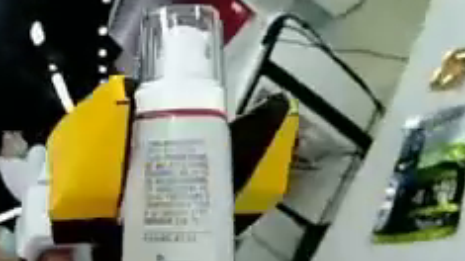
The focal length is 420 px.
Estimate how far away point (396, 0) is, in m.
2.638
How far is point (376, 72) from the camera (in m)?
2.337
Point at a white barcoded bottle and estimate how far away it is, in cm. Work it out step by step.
Position in the image: (179, 190)
Opposite edges: (123, 210), (232, 214)
Span in pixels = √((232 − 123)² + (214 − 210)²) = 109 px
True span ≈ 2.8 cm
Depth = focal length × true span / span in pixels = 420 × 2.8 / 109 = 10.8 cm
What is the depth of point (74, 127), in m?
0.111
